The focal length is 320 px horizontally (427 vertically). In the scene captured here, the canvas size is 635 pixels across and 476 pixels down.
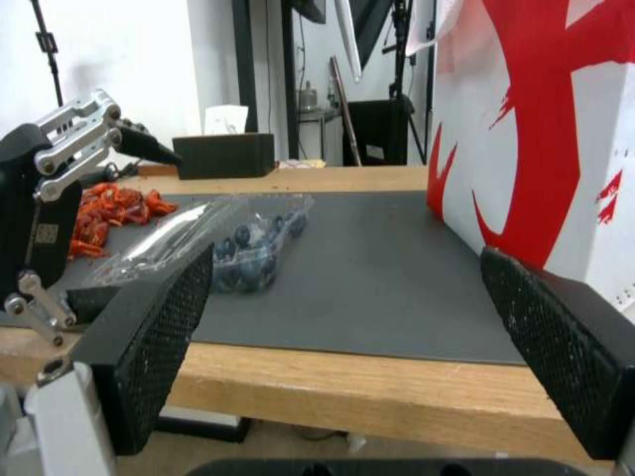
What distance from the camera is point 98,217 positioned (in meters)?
0.454

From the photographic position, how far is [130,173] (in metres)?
0.867

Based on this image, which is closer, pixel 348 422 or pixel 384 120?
pixel 348 422

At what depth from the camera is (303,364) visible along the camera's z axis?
215mm

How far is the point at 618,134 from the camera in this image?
0.169m

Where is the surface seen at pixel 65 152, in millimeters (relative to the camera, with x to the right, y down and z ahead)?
(-158, -40, 199)

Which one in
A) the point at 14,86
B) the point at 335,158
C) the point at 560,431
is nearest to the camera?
the point at 560,431

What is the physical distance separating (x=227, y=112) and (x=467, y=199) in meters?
0.642

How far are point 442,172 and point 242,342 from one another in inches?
11.10

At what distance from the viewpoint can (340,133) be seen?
2.610 meters

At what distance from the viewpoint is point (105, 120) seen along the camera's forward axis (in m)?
0.210

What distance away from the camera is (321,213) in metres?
0.493

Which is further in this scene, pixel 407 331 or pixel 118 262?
pixel 118 262

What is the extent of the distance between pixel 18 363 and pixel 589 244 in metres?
0.396

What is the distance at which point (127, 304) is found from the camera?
0.282 ft

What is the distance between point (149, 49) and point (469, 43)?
847mm

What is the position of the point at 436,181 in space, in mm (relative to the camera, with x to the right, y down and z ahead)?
(153, -55, 422)

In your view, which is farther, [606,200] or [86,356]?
[606,200]

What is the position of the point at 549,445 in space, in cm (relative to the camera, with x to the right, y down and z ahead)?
(12.1, 8.3, 16.9)

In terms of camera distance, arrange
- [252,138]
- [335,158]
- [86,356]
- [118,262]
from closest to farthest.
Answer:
[86,356] → [118,262] → [252,138] → [335,158]

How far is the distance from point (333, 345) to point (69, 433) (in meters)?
0.180

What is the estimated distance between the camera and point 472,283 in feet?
0.969

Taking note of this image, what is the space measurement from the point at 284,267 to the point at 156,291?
25.1 cm
